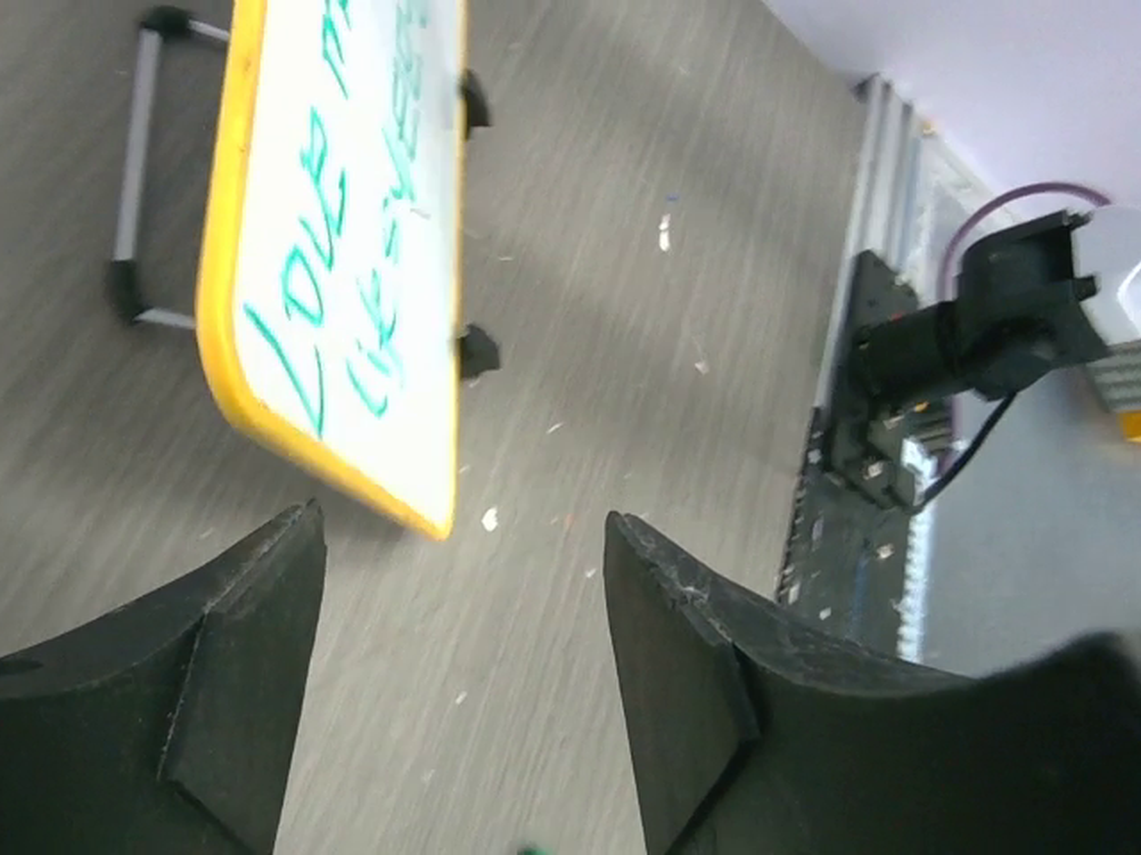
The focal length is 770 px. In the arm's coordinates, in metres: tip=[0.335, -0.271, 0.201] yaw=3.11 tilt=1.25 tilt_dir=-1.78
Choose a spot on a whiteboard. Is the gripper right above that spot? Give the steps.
Whiteboard: at (330, 248)
Going straight down, the gripper lands at: (248, 612)
Gap right in the image ≈ -0.018 m (measured in the arm's xy plane; from this camera angle, the point appears right of the landing spot)
Gap up in the image ≈ 0.078 m
Image right, in the arm's axes = (cos(yaw), sin(yaw)) = (cos(3.11), sin(3.11)) = (-1.000, 0.032)
Image up, in the arm's axes = (-sin(yaw), cos(yaw)) = (-0.032, -1.000)
Move = gap right × image right + gap up × image up = -0.018 × (-1.000, 0.032) + 0.078 × (-0.032, -1.000) = (0.016, -0.079) m
Goal = tip + move = (0.335, -0.271) + (0.016, -0.079) = (0.351, -0.350) m
Distance to move = √(0.016² + (-0.079)²) = 0.081 m
Lined up (within 0.02 m)? 0.081 ≥ 0.02, so no
